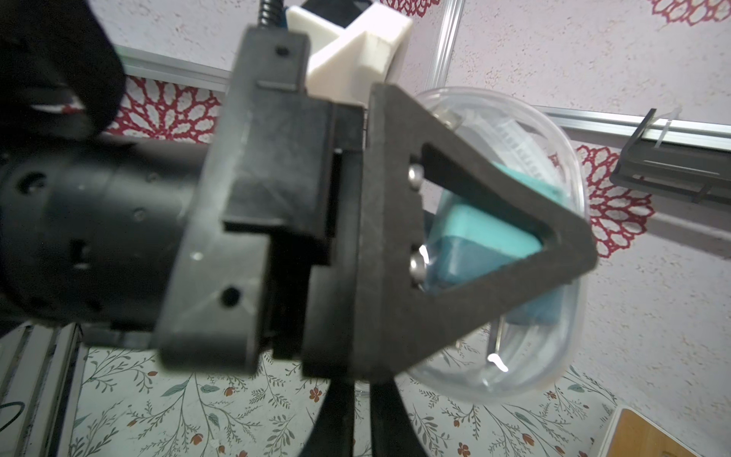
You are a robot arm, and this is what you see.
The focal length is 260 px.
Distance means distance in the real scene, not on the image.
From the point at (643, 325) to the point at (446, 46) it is 688 mm.
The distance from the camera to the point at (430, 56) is 660 mm.
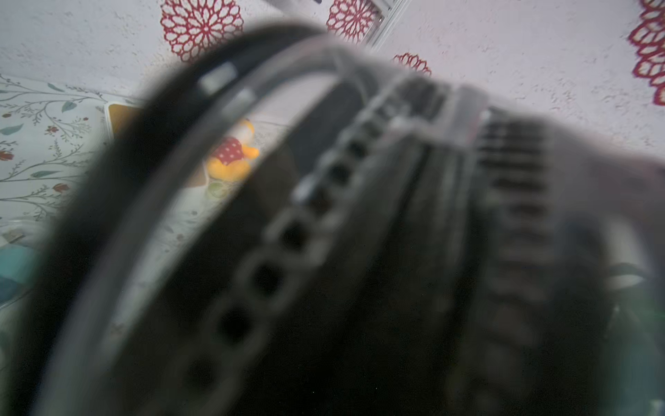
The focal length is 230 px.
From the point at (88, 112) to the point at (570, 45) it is 924 mm.
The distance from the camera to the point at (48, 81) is 416 mm.
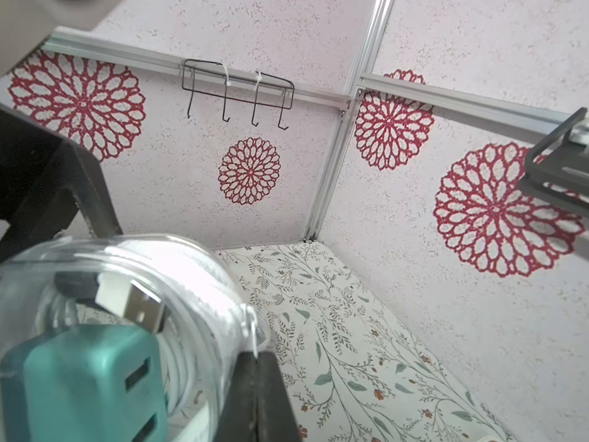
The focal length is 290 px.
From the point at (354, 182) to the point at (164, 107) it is 497 mm.
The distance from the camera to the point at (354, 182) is 796 mm.
